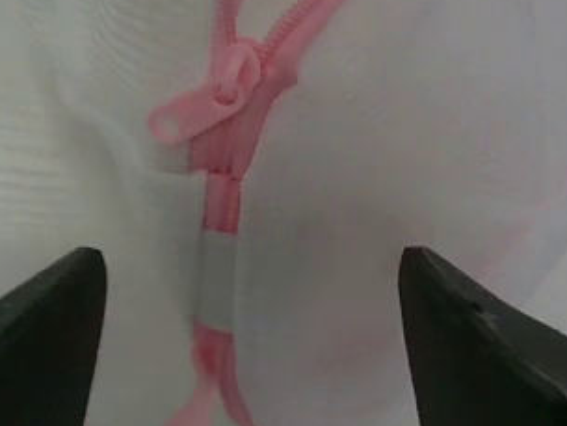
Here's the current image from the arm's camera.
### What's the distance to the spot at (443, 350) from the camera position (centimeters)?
Approx. 12.7 centimeters

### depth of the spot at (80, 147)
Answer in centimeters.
Approx. 21.0 centimeters

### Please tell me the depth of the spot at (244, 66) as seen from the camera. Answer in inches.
Approx. 5.0 inches

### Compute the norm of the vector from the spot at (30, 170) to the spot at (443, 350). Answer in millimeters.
Approx. 131 millimeters

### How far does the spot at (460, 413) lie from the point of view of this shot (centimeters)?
Approx. 11.7 centimeters

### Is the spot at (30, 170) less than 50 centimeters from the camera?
Yes

